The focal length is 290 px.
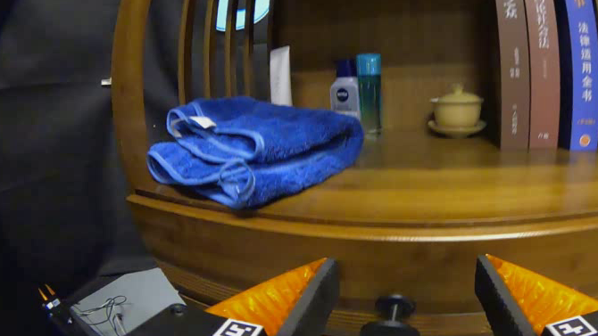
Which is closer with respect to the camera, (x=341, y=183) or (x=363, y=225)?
(x=363, y=225)

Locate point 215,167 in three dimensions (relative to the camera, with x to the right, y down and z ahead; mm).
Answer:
(-70, 0, 234)

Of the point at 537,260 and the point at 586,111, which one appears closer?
the point at 537,260

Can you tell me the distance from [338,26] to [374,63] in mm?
153

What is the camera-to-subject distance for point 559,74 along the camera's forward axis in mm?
215

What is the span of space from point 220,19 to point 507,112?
44.0cm

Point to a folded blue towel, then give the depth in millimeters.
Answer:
(251, 149), 237 millimeters

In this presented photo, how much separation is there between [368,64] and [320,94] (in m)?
0.150

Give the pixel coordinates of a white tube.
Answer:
(280, 76)

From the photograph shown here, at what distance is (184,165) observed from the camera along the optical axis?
25.2 centimetres

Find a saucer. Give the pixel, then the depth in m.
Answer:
[458,132], 0.353 m

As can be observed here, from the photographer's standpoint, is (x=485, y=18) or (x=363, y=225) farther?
(x=485, y=18)

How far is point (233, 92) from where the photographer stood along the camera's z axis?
17.01 inches

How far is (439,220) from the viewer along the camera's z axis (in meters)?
0.155

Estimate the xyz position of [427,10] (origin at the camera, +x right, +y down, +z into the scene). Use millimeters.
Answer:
(193, -308, 390)

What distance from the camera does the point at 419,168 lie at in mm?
258

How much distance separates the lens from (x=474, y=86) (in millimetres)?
398

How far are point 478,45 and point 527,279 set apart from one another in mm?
450

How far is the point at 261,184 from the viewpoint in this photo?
0.209 m

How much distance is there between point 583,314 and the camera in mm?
50
